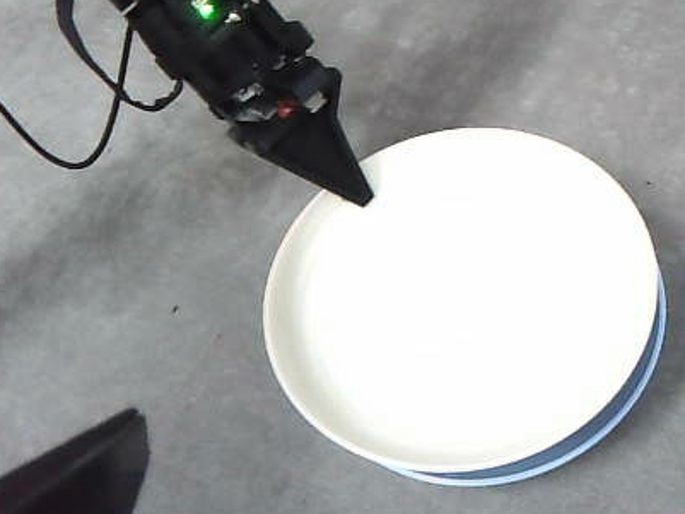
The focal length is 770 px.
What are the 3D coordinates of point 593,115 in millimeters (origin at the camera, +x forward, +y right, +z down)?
(497, 167, -95)

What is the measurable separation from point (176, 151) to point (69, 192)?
0.289 ft

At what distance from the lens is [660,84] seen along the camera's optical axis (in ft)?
1.619

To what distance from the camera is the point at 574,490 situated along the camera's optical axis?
372 millimetres

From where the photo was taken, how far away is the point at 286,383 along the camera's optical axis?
39.9cm

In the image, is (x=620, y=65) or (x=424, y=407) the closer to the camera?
(x=424, y=407)

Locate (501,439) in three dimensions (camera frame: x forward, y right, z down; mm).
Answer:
(372, 78, 90)

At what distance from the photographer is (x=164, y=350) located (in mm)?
500

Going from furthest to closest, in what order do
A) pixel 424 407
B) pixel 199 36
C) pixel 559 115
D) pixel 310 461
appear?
pixel 559 115
pixel 310 461
pixel 424 407
pixel 199 36

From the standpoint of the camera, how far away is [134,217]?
579 mm

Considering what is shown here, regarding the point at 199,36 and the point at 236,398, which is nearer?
the point at 199,36

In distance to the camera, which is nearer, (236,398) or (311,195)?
(236,398)

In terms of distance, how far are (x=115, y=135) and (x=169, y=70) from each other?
0.266 meters

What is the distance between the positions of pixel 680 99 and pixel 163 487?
1.296ft

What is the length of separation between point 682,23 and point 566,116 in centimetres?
11.3

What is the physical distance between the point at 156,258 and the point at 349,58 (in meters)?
0.213

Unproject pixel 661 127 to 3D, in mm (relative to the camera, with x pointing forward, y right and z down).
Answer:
(474, 204, -83)

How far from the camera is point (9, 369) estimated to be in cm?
53.4

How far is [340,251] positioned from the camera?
1.486 ft

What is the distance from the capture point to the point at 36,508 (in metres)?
0.098

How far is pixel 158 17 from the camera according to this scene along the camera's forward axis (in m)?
0.373

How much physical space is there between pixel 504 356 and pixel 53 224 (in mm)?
369

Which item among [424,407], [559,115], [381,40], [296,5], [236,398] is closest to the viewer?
[424,407]
